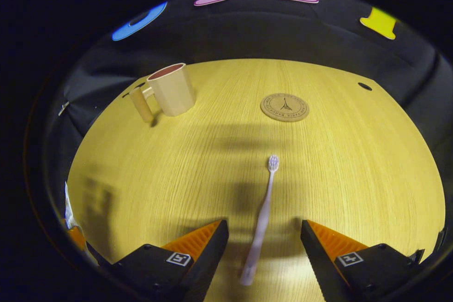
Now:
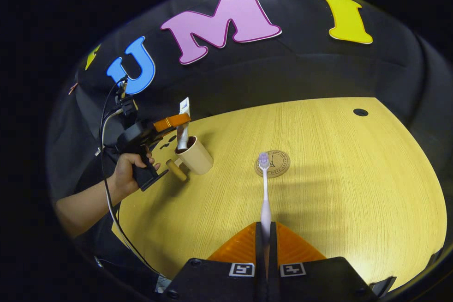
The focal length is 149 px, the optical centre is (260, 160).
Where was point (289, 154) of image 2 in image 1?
[305, 100]
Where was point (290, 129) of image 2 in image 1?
[298, 80]
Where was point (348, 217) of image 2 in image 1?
[384, 179]
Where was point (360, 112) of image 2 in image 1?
[364, 86]
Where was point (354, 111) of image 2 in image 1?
[359, 83]
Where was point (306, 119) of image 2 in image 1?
[313, 77]
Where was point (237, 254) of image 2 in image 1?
on the gripper
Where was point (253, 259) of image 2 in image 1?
on the gripper
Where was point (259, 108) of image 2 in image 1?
[255, 60]
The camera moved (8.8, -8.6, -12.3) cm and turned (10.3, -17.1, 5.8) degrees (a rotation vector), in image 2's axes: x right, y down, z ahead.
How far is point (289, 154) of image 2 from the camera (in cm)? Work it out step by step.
Same point in image 1: (305, 100)
Lens distortion: too large to triangulate
Depth ≈ 39.2 cm
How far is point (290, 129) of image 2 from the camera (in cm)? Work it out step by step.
Same point in image 1: (298, 80)
Lens distortion: too large to triangulate
Depth ≈ 46.5 cm
